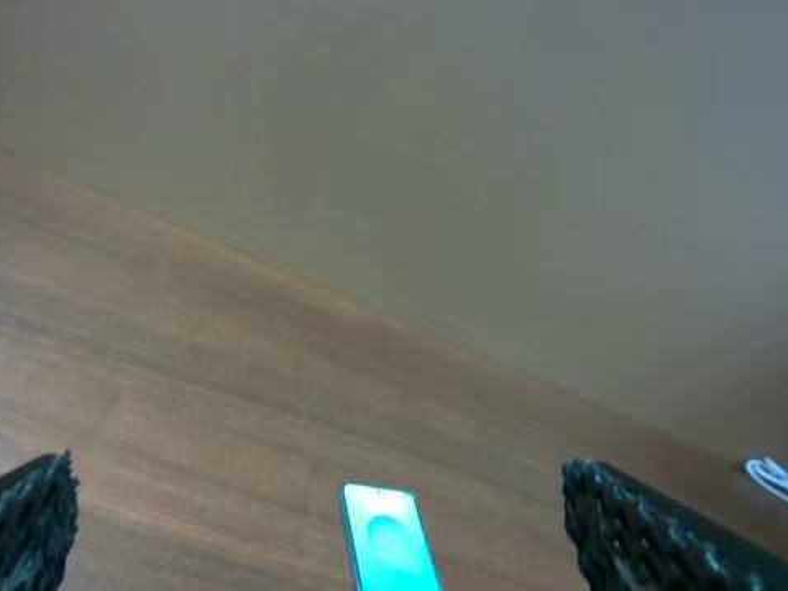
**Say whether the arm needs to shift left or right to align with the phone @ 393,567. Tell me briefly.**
Right, as far as I can tell.

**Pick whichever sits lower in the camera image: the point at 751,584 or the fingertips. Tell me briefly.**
In the camera image, the point at 751,584 appears lower than the fingertips.

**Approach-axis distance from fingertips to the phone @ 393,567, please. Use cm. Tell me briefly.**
Around 18.9 cm forward.

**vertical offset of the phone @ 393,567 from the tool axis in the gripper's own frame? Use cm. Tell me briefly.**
The phone @ 393,567 is 27.3 cm down.

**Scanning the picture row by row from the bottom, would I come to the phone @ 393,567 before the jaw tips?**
Yes.

